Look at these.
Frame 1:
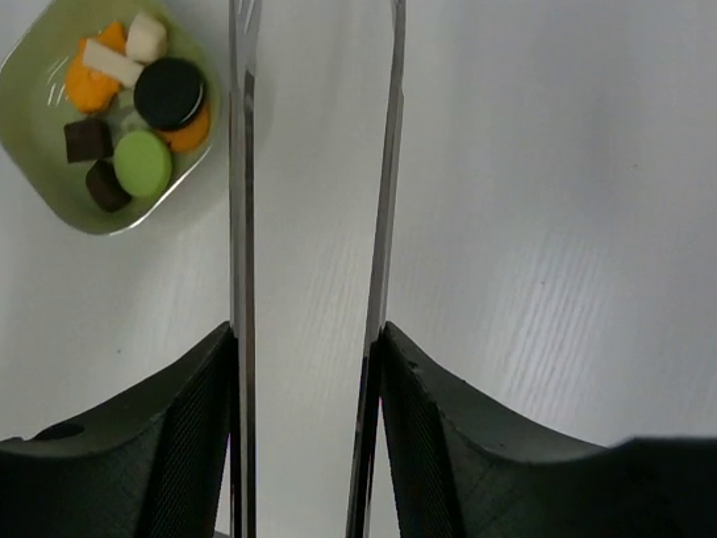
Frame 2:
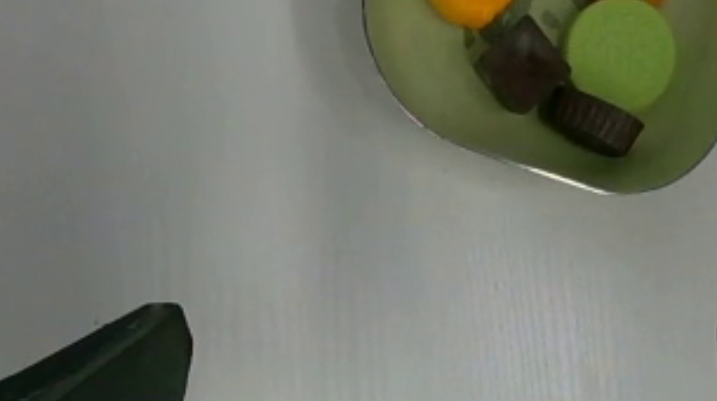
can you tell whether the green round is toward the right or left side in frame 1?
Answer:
left
